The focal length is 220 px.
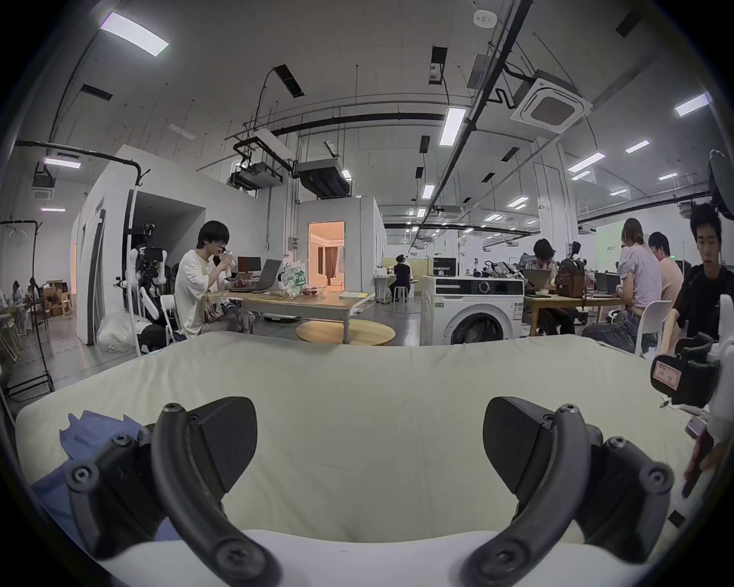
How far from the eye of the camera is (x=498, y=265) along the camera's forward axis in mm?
1430

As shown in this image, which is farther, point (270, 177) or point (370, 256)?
point (370, 256)

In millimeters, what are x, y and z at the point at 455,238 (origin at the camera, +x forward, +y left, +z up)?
(7302, -3201, 2024)

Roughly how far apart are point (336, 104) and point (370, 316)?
4.470 metres

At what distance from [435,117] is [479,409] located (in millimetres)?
4222

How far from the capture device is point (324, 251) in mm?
6642

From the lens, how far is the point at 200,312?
3.803 feet

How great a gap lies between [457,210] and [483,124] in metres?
3.429

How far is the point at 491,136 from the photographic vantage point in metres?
4.729

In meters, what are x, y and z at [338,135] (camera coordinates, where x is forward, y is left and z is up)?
(5.332, 0.841, 4.702)

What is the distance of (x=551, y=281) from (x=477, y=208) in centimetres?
732.3

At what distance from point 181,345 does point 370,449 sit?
2.824ft

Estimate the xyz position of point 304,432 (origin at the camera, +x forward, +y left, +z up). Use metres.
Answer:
(0.347, 0.118, -0.260)

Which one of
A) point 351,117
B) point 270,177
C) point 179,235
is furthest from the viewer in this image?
point 270,177

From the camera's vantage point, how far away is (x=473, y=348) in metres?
0.810

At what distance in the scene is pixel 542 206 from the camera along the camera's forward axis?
4807 millimetres

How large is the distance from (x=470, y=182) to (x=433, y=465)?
908.4 centimetres

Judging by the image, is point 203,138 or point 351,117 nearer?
point 351,117

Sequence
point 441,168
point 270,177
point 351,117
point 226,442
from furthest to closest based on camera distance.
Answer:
point 441,168 > point 270,177 > point 351,117 > point 226,442

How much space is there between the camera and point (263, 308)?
105.6 cm

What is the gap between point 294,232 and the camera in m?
6.029

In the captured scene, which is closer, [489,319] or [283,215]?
[489,319]

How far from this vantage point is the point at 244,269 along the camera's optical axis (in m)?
4.518
